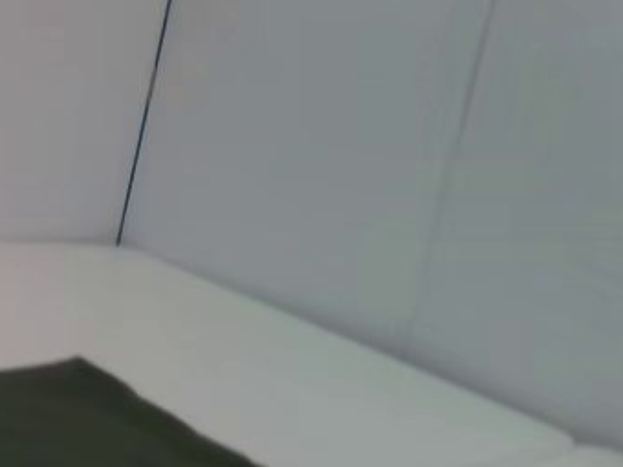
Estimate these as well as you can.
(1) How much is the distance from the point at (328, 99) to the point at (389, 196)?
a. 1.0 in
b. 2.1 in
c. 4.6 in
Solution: c
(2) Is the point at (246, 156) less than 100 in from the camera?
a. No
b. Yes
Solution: b
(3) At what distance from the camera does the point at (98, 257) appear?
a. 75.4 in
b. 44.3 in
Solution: b
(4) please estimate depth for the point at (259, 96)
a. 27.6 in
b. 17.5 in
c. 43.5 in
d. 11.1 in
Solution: c
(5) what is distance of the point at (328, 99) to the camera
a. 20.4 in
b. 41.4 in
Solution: b
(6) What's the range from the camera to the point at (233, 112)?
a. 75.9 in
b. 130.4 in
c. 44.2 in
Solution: c
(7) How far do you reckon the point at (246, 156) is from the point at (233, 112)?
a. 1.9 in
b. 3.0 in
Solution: a
